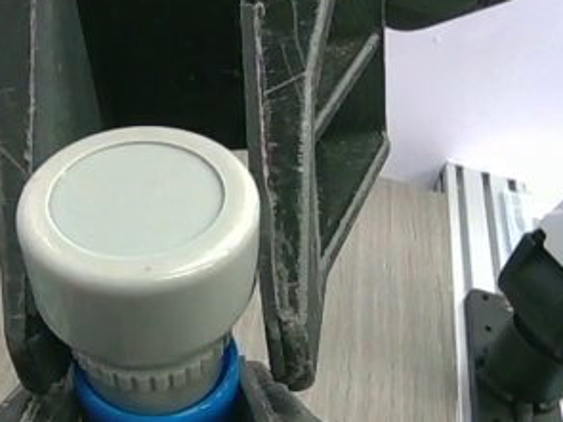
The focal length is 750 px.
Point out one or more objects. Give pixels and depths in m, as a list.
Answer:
- grey cap [138, 216]: 0.094 m

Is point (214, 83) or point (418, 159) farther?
point (418, 159)

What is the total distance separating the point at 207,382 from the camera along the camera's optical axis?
0.11 m

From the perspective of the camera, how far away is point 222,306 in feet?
0.31

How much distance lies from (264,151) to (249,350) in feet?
1.59

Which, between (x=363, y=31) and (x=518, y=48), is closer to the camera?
(x=363, y=31)

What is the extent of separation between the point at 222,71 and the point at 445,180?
0.71m

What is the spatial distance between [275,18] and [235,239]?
0.04m

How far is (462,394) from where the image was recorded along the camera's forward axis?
0.61 meters

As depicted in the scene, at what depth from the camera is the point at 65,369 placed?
0.399 feet

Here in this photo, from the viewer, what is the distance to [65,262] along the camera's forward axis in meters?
0.09

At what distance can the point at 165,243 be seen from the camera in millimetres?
91

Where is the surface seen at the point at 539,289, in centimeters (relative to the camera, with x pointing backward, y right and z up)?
(-53.7, 17.4, -5.5)

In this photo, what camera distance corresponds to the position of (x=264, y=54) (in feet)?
0.37

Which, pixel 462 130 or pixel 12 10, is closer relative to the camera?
pixel 12 10

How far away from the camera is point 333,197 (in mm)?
147

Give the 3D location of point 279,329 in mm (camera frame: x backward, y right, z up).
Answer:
(-103, 0, -16)

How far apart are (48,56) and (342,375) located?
499 millimetres
